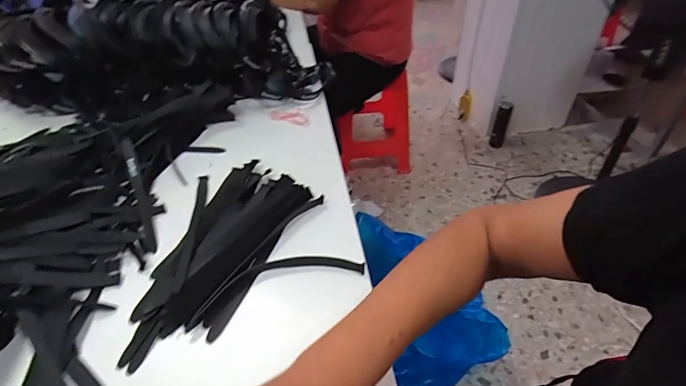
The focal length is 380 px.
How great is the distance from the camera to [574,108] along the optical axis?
1852mm

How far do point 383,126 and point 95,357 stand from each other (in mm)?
1771

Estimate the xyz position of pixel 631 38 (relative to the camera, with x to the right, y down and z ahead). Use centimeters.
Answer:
(140.2, -75.0, 186.7)

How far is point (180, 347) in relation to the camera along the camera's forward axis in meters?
0.378

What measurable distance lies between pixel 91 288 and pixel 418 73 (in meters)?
2.277

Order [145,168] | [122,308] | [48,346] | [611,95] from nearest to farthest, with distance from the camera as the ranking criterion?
[48,346] → [122,308] → [145,168] → [611,95]

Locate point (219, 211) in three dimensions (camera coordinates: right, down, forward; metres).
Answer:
(-0.160, 0.024, 0.497)

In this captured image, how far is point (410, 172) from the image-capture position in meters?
1.793

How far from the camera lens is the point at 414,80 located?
237.5 cm

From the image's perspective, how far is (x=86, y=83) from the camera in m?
0.678

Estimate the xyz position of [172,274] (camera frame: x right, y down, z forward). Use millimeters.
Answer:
(-189, 91, 425)

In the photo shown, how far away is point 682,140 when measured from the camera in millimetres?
1606

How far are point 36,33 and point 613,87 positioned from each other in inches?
90.67

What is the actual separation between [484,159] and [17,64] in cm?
160.4

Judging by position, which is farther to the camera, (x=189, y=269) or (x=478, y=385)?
(x=478, y=385)

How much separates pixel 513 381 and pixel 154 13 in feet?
4.015

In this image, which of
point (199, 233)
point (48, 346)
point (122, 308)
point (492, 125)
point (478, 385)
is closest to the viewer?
point (48, 346)

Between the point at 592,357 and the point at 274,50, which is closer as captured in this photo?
the point at 274,50

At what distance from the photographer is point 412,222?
1474mm

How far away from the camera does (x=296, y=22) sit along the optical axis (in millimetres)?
1011

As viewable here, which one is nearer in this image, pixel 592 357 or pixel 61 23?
pixel 61 23

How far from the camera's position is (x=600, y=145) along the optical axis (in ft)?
5.483
